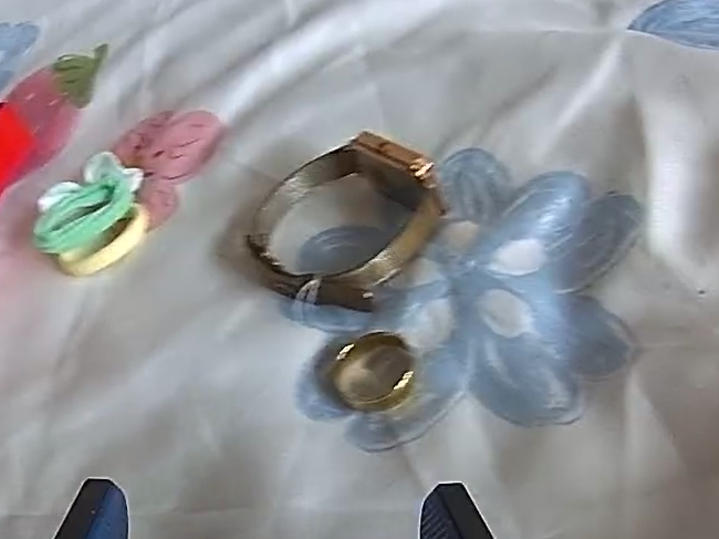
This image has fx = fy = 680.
**Give your best guess for how wide the watch is. Use centimetres. Leave out the unit.**
6.0

**In this picture, how far from the camera is the watch (centimetres)? Leave out the unit.**
20.7

